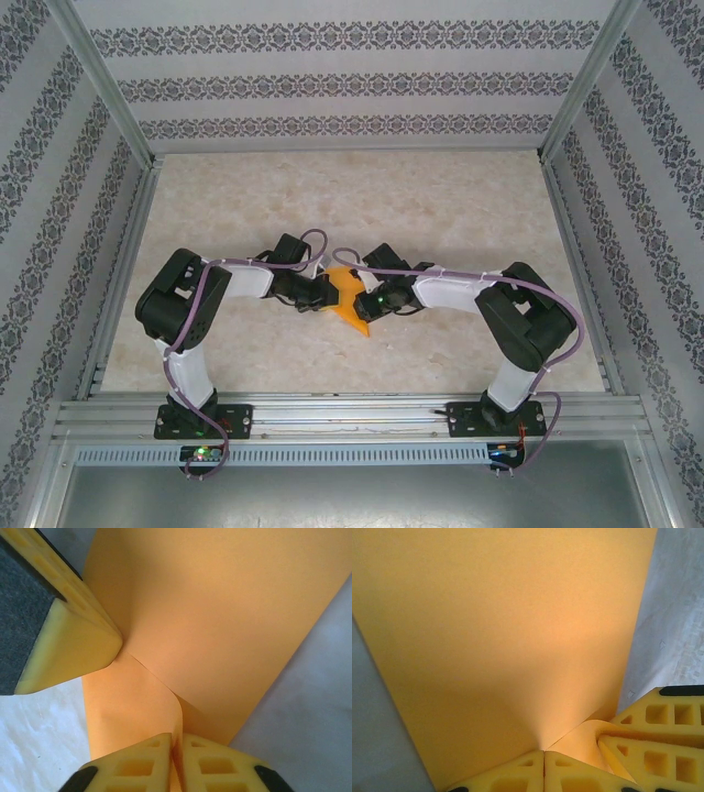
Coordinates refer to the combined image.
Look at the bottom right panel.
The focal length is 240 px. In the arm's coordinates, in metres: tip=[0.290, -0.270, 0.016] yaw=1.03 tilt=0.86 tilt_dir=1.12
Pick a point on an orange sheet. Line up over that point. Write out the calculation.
Orange sheet: at (503, 637)
Spot straight below the gripper: (539, 760)
Error right in the picture ≈ -0.015 m
Error up in the picture ≈ 0.052 m
Picture right, in the arm's axes = (cos(yaw), sin(yaw)) = (cos(1.03), sin(1.03)) = (0.515, 0.857)
Picture up, in the arm's axes = (-sin(yaw), cos(yaw)) = (-0.857, 0.515)
Move = error right × picture right + error up × picture up = -0.015 × (0.515, 0.857) + 0.052 × (-0.857, 0.515) = (-0.052, 0.014) m
Target = tip + move = (0.290, -0.270) + (-0.052, 0.014) = (0.238, -0.256) m
Length of the move = √((-0.052)² + 0.014²) = 0.054 m
Lined up before moving (within 0.02 m)? 0.054 ≥ 0.02, so no
